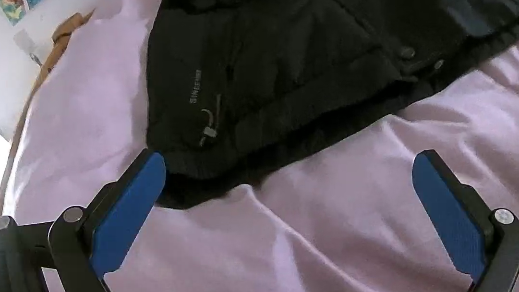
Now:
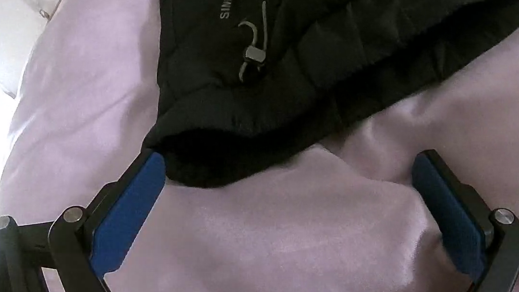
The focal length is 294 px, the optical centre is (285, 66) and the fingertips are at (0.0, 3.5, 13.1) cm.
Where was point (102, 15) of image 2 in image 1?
[100, 82]
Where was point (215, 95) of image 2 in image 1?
[181, 154]
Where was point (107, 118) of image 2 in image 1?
[109, 164]
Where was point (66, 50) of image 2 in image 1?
[71, 105]
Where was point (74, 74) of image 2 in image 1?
[79, 126]
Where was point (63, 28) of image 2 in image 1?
[68, 87]
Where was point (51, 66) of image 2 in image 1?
[59, 116]
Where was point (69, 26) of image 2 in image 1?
[74, 86]
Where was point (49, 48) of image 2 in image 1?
[56, 101]
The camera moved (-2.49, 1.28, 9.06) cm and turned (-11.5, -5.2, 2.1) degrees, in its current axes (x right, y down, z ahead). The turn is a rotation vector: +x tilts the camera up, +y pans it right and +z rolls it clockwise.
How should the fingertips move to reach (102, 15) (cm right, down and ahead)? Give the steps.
In image 1: (100, 82)
Lens distortion: too large to triangulate
Depth ≈ 22.3 cm
Right of the camera ≈ -16.4 cm
Down from the camera ≈ -4.5 cm
Offset = (right, down, depth) - fingertips = (-16.4, -4.5, 22.3) - (0.0, 3.5, 13.1) = (-16.4, -8.0, 9.2) cm
If I closed now, would that point be between the fingertips? no
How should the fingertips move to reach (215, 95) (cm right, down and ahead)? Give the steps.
In image 1: (181, 154)
Lens distortion: too large to triangulate
Depth ≈ 11.9 cm
Right of the camera = (x - centre x) * depth / focal length = (215 - 285) * 11.9 / 294 = -2.8 cm
Down from the camera = (y - centre y) * depth / focal length = (95 - 66) * 11.9 / 294 = 1.2 cm
Offset = (right, down, depth) - fingertips = (-2.8, 1.2, 11.9) - (0.0, 3.5, 13.1) = (-2.8, -2.3, -1.2) cm
If I closed now, would that point be between the fingertips? no
